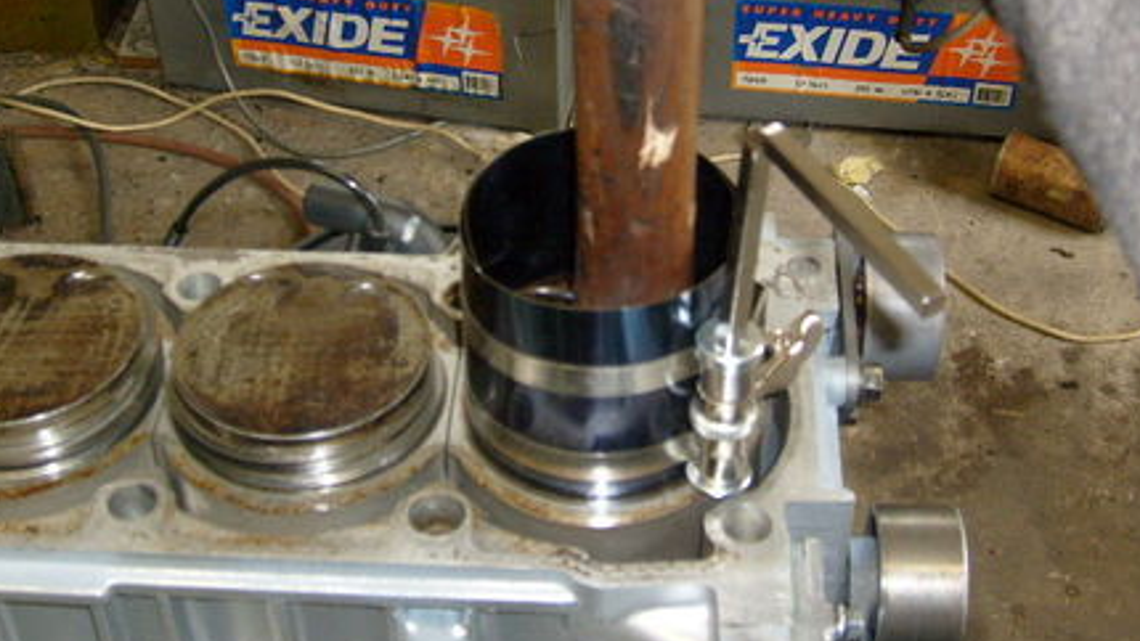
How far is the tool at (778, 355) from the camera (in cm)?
46.3
